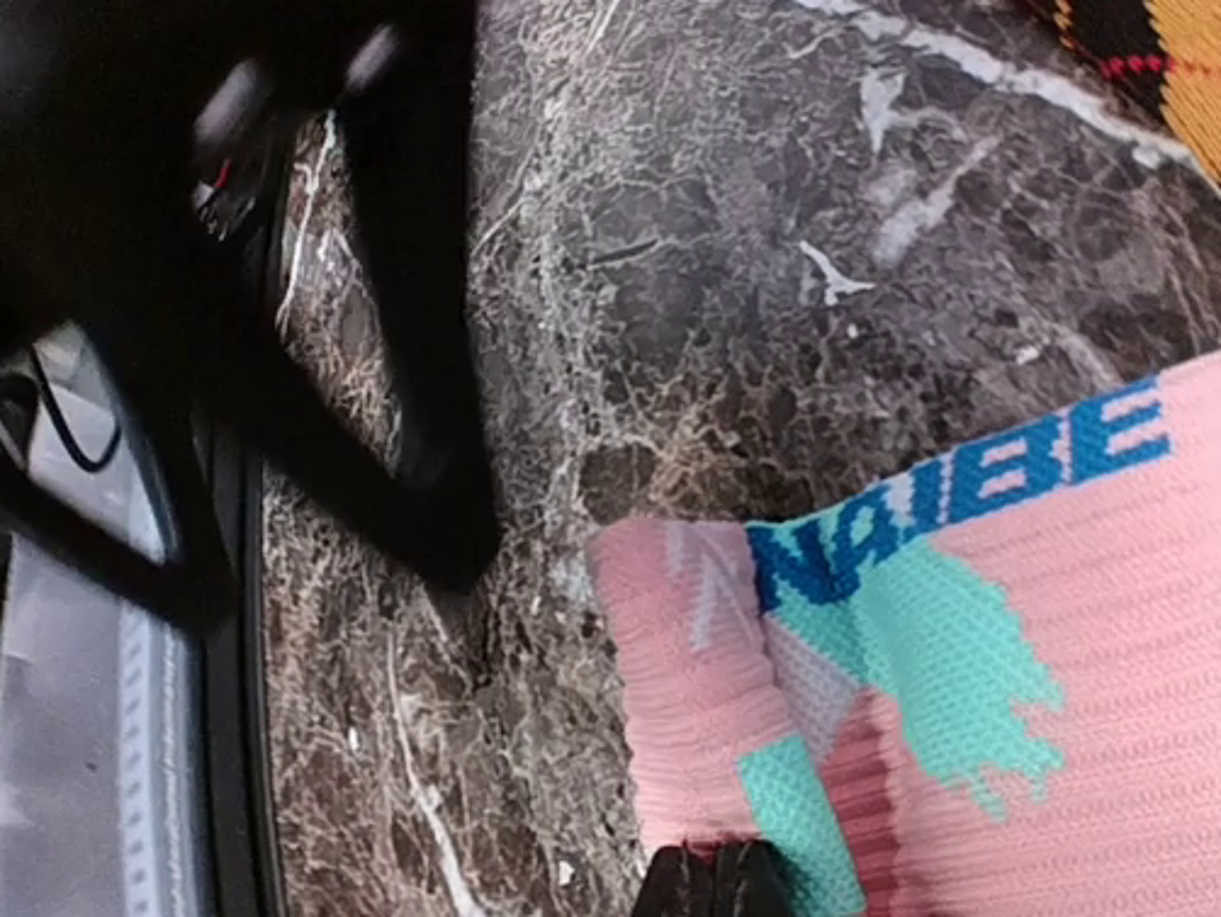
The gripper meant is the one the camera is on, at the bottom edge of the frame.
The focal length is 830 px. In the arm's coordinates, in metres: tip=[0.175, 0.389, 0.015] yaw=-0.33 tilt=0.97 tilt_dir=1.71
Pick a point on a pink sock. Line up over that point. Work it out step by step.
Pink sock: pixel (1107, 721)
Where the gripper would land: (767, 872)
Offset right in the picture ≈ 0.049 m
Offset up in the picture ≈ 0.017 m
Picture right, in the arm's axes = (cos(yaw), sin(yaw)) = (cos(-0.33), sin(-0.33)) = (0.946, -0.324)
Picture up, in the arm's axes = (-sin(yaw), cos(yaw)) = (0.324, 0.946)
Move = offset right × picture right + offset up × picture up = 0.049 × (0.946, -0.324) + 0.017 × (0.324, 0.946) = (0.052, 0.000) m
New position = tip + move = (0.175, 0.389) + (0.052, 0.000) = (0.227, 0.389) m
Distance to move = √(0.052² + 0.000²) = 0.052 m
Lined up before the move (within 0.02 m)? 0.052 ≥ 0.02, so no
